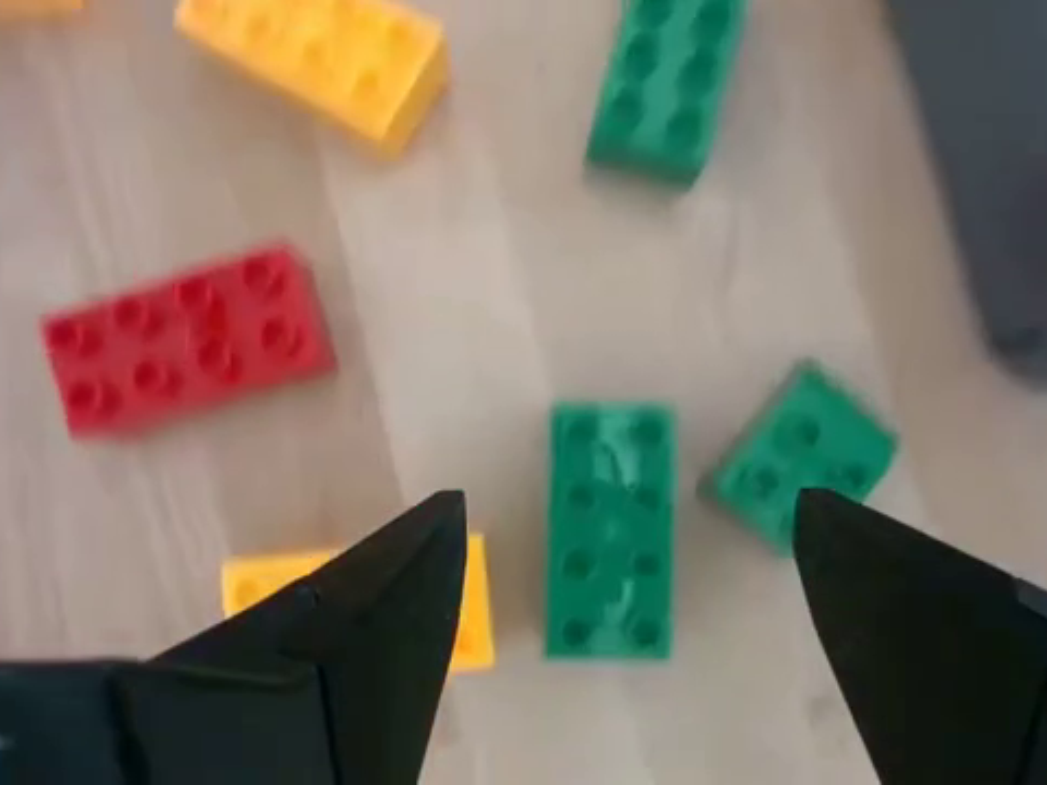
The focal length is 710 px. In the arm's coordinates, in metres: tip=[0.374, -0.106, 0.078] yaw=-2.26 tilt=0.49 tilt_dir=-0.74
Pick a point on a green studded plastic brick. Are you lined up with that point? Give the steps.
Green studded plastic brick: pixel (611, 437)
Spot straight below the gripper: (597, 506)
Offset right in the picture ≈ 0.004 m
Offset up in the picture ≈ 0.016 m
Picture right, in the arm's axes = (cos(yaw), sin(yaw)) = (cos(-2.26), sin(-2.26)) = (-0.636, -0.772)
Picture up, in the arm's axes = (-sin(yaw), cos(yaw)) = (0.772, -0.636)
Move = offset right × picture right + offset up × picture up = 0.004 × (-0.636, -0.772) + 0.016 × (0.772, -0.636) = (0.010, -0.013) m
Target = tip + move = (0.374, -0.106) + (0.010, -0.013) = (0.384, -0.119) m
Length of the move = √(0.010² + (-0.013)²) = 0.016 m
Lined up (within 0.02 m)? 0.016 < 0.02, so yes
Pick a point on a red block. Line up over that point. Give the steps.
Red block: pixel (214, 334)
Spot straight below the gripper: (597, 506)
Offset right in the picture ≈ -0.094 m
Offset up in the picture ≈ 0.040 m
Picture right, in the arm's axes = (cos(yaw), sin(yaw)) = (cos(-2.26), sin(-2.26)) = (-0.636, -0.772)
Picture up, in the arm's axes = (-sin(yaw), cos(yaw)) = (0.772, -0.636)
Move = offset right × picture right + offset up × picture up = -0.094 × (-0.636, -0.772) + 0.040 × (0.772, -0.636) = (0.091, 0.047) m
Target = tip + move = (0.374, -0.106) + (0.091, 0.047) = (0.465, -0.059) m
Length of the move = √(0.091² + 0.047²) = 0.102 m
Lined up before moving (within 0.02 m)? 0.102 ≥ 0.02, so no
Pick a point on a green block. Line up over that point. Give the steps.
Green block: pixel (814, 445)
Spot straight below the gripper: (597, 506)
Offset right in the picture ≈ 0.054 m
Offset up in the picture ≈ 0.015 m
Picture right, in the arm's axes = (cos(yaw), sin(yaw)) = (cos(-2.26), sin(-2.26)) = (-0.636, -0.772)
Picture up, in the arm's axes = (-sin(yaw), cos(yaw)) = (0.772, -0.636)
Move = offset right × picture right + offset up × picture up = 0.054 × (-0.636, -0.772) + 0.015 × (0.772, -0.636) = (-0.023, -0.051) m
Target = tip + move = (0.374, -0.106) + (-0.023, -0.051) = (0.351, -0.157) m
Length of the move = √((-0.023)² + (-0.051)²) = 0.056 m
Lined up before moving (within 0.02 m)? 0.056 ≥ 0.02, so no
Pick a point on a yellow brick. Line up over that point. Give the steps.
Yellow brick: pixel (350, 53)
Spot straight below the gripper: (597, 506)
Offset right in the picture ≈ -0.063 m
Offset up in the picture ≈ 0.113 m
Picture right, in the arm's axes = (cos(yaw), sin(yaw)) = (cos(-2.26), sin(-2.26)) = (-0.636, -0.772)
Picture up, in the arm's axes = (-sin(yaw), cos(yaw)) = (0.772, -0.636)
Move = offset right × picture right + offset up × picture up = -0.063 × (-0.636, -0.772) + 0.113 × (0.772, -0.636) = (0.127, -0.023) m
Target = tip + move = (0.374, -0.106) + (0.127, -0.023) = (0.501, -0.129) m
Length of the move = √(0.127² + (-0.023)²) = 0.129 m
Lined up before moving (within 0.02 m)? 0.129 ≥ 0.02, so no
